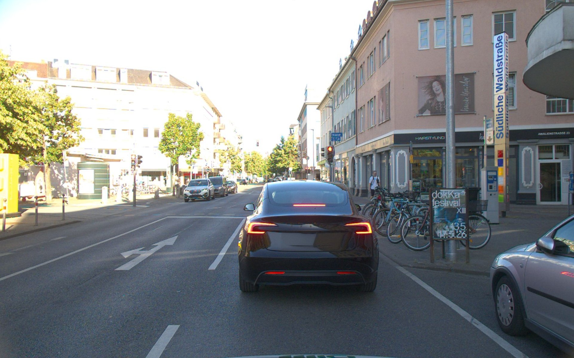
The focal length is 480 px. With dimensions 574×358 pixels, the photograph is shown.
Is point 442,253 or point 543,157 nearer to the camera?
point 442,253

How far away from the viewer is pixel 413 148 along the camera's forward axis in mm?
27364

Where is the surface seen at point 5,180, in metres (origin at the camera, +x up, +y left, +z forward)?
(-0.16, 11.27, 19.01)

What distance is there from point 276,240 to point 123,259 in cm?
475

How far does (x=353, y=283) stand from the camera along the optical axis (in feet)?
18.5

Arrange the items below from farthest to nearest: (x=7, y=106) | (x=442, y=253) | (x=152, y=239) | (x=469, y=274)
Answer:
1. (x=7, y=106)
2. (x=152, y=239)
3. (x=442, y=253)
4. (x=469, y=274)

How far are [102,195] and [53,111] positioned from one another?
722cm

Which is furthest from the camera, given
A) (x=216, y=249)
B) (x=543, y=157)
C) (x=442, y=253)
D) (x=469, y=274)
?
(x=543, y=157)

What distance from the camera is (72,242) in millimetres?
12246

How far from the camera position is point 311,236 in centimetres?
575

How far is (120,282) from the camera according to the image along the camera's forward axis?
7038 millimetres

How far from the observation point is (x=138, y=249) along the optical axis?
10446 millimetres

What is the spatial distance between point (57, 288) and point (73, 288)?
0.29 meters

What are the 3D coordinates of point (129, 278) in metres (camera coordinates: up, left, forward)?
(-1.49, 2.47, 7.32)

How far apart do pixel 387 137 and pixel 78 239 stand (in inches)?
787

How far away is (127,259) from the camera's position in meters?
9.21

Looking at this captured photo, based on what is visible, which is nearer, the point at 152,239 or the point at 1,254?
the point at 1,254

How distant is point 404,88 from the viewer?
2730 cm

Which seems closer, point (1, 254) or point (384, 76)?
point (1, 254)

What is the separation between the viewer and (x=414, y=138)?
2702 centimetres

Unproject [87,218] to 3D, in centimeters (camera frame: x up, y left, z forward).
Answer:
(-171, 855, 2023)

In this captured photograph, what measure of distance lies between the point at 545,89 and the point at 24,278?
1289 centimetres

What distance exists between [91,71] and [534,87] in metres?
78.0
